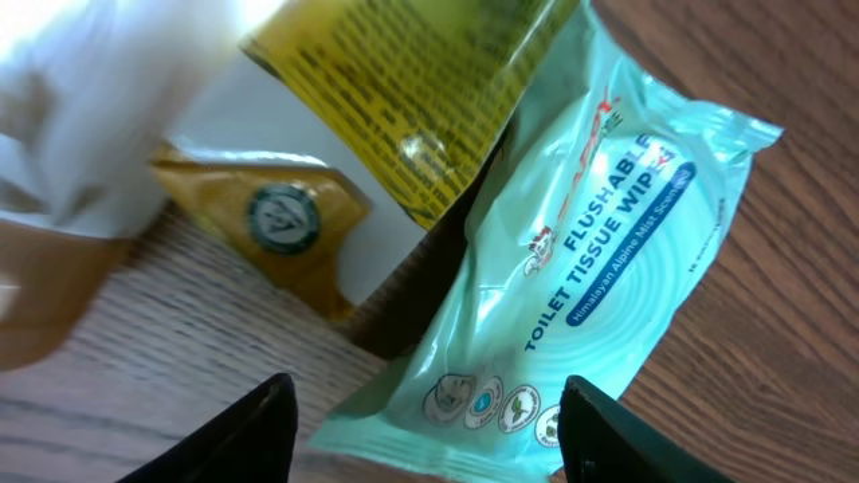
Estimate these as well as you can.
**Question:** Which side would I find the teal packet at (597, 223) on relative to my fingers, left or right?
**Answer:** For alignment with the teal packet at (597, 223), the direction of travel is right.

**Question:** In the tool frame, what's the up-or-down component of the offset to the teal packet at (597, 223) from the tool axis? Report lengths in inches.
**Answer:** From the hand camera's perspective, the teal packet at (597, 223) is offset from the gripper centerline by 1.2 inches up.

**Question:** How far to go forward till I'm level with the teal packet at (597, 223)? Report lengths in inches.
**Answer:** The forward offset of the teal packet at (597, 223) from the gripper's fingertips along the tool axis is 1.0 inches.

